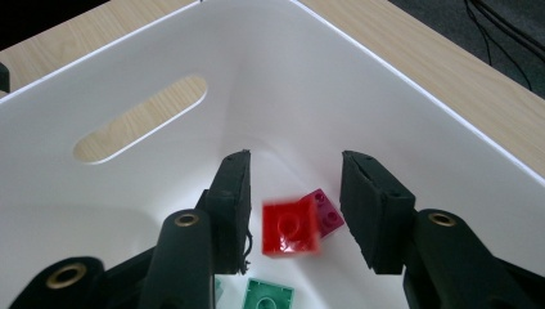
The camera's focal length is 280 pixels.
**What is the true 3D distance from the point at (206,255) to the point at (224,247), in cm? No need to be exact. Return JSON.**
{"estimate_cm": 2}

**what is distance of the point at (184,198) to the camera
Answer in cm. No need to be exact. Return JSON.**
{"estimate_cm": 24}

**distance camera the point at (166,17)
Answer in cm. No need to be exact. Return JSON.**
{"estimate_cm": 13}

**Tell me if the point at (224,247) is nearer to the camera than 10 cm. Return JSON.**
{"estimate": true}

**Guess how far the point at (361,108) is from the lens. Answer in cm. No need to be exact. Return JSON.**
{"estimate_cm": 14}

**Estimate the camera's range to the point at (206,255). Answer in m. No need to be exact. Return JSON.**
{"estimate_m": 0.06}

